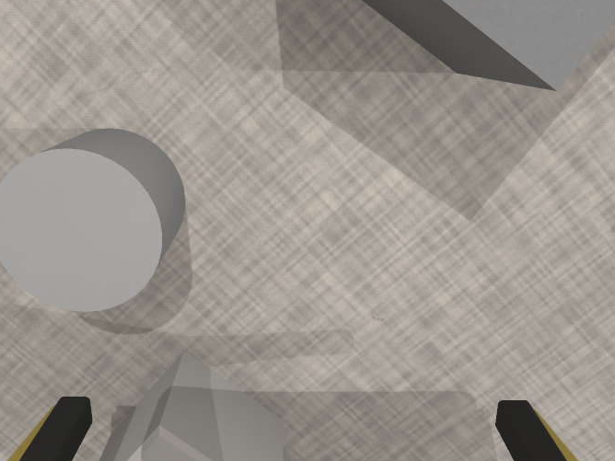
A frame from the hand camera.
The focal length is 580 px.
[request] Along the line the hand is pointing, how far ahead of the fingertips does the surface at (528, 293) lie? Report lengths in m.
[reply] 0.036 m.
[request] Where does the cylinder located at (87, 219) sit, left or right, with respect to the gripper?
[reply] Left.
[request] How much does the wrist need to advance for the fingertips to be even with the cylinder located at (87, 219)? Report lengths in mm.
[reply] 6 mm.
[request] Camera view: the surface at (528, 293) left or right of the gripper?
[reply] Right.
